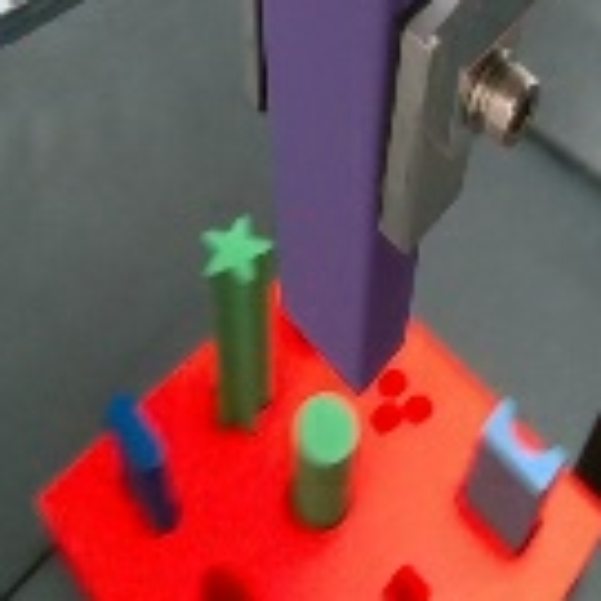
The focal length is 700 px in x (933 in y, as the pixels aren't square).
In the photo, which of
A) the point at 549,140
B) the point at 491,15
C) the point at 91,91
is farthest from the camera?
the point at 549,140

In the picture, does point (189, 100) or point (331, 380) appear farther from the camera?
point (189, 100)

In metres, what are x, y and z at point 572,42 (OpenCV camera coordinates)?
(0.243, -0.174, 0.617)

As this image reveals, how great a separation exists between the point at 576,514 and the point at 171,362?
0.861 ft

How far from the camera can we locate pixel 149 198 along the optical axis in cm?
45.9

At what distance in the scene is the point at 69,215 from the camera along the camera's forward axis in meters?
0.429

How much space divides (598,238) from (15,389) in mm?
456

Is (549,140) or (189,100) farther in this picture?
(549,140)

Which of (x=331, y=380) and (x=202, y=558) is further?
(x=331, y=380)

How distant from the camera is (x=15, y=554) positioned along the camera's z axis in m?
0.413

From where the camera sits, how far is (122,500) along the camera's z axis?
0.393m

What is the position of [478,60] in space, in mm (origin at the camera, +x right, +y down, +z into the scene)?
(29, -30, 114)

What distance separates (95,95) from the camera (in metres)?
0.438

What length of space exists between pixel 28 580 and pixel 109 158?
20.0cm

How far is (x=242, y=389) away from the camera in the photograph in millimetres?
398

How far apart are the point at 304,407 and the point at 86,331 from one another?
15.6 cm

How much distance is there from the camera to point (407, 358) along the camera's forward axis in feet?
1.466

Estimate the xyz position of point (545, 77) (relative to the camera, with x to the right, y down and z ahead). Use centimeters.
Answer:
(22.2, -15.2, 62.6)

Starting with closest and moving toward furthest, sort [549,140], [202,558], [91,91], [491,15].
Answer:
[491,15] < [202,558] < [91,91] < [549,140]

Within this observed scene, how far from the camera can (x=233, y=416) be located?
16.20 inches

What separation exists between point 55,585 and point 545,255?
40.7 cm

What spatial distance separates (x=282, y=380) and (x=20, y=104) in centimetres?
20.1

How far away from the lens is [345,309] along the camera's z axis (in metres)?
0.175
